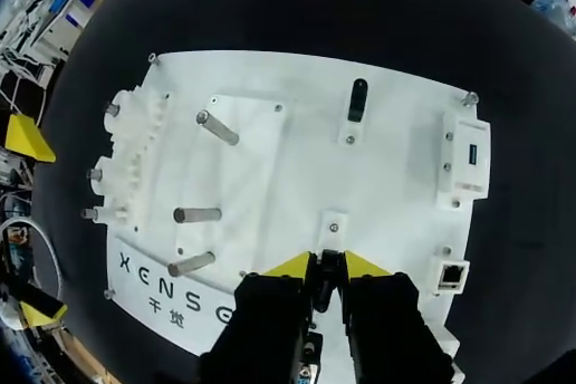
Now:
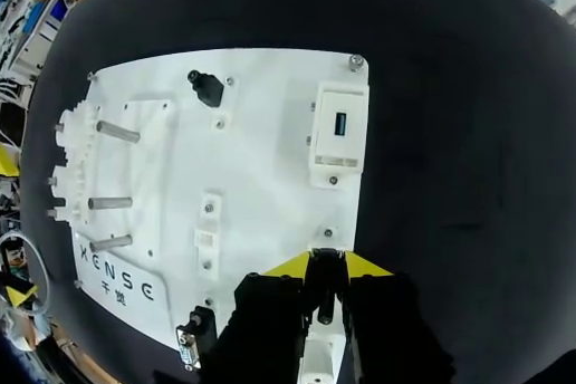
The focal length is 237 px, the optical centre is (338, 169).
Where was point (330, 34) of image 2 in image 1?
[441, 66]
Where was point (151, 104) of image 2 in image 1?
[254, 103]
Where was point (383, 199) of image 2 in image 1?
[482, 219]
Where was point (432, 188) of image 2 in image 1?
[514, 211]
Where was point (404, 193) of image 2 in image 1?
[496, 215]
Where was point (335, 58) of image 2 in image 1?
[452, 91]
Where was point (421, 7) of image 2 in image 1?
[503, 50]
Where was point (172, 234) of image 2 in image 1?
[274, 251]
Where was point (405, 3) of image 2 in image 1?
[492, 46]
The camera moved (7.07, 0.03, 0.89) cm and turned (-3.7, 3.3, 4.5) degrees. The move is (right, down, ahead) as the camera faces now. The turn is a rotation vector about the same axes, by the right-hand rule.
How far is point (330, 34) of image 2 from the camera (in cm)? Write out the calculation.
Same point in image 1: (441, 66)
Lens distortion: too large to triangulate
Depth by eye ≈ 15.2 cm
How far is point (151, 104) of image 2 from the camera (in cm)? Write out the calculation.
Same point in image 1: (254, 103)
Lens distortion: too large to triangulate
Depth by eye ≈ 13.3 cm
